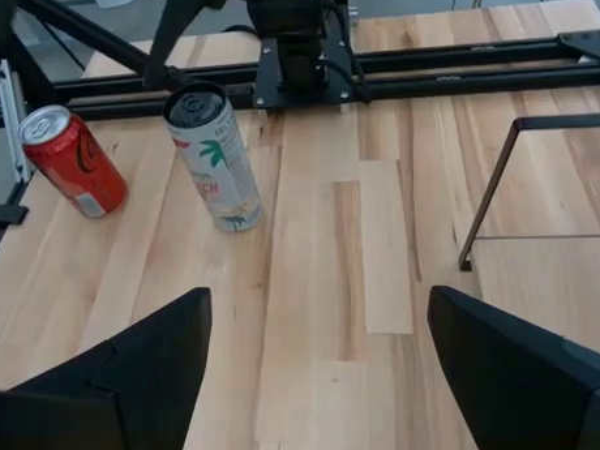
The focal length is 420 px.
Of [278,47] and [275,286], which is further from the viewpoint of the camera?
[278,47]

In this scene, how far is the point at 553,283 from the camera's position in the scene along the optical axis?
0.34m

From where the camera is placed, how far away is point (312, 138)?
528mm

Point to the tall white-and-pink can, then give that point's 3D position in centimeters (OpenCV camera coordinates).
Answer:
[213, 158], at (-7.6, -5.8, 36.4)

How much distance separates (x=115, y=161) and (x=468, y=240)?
445 millimetres

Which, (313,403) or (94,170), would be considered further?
(94,170)

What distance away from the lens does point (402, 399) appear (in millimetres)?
348

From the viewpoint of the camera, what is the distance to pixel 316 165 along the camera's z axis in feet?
1.65

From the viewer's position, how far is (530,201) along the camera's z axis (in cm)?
44.1

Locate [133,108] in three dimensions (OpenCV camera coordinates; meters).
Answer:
(-0.237, -0.165, 0.591)

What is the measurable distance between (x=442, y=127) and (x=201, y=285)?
0.34m

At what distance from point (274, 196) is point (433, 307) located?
1.267 ft

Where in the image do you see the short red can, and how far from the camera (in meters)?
[73,159], 0.428 meters

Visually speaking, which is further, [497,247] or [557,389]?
[497,247]

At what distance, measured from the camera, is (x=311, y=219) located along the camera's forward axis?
460 mm

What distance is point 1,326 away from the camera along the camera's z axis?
1.408 ft

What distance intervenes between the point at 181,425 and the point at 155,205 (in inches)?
17.54

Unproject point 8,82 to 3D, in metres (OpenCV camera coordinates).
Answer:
(-0.379, -0.185, 0.532)

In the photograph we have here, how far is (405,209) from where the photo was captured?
453mm
